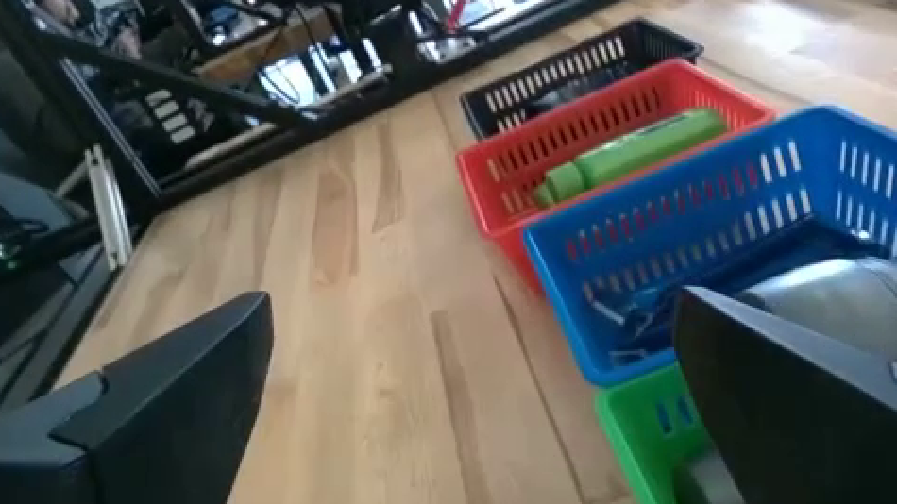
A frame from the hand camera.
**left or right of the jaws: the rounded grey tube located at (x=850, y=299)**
From what I can see, right.

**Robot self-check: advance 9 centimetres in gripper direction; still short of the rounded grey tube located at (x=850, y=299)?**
Nope.

